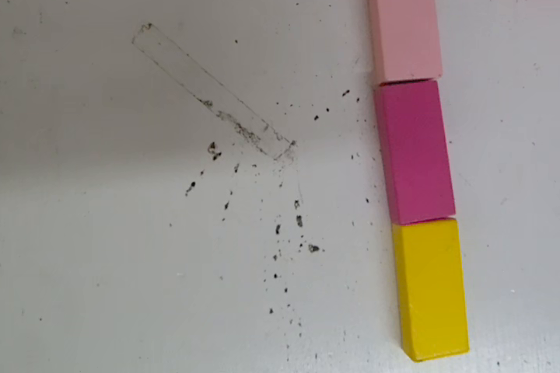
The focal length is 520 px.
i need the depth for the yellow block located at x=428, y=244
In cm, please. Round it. around 24 cm
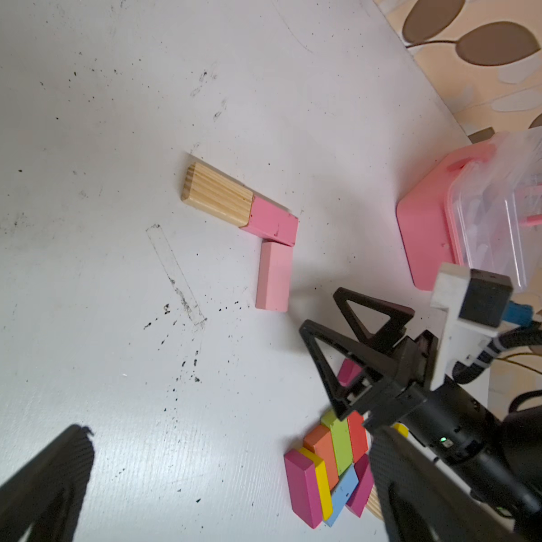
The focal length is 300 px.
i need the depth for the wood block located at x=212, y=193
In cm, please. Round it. around 24 cm
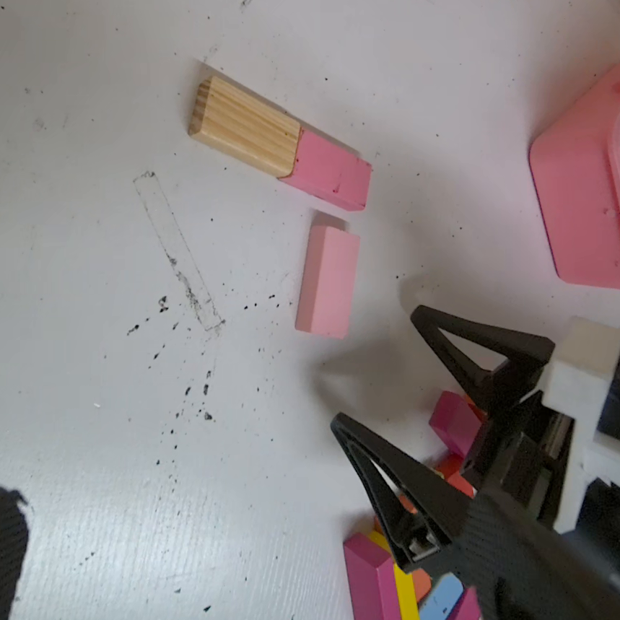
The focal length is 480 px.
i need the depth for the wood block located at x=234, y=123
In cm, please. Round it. around 25 cm
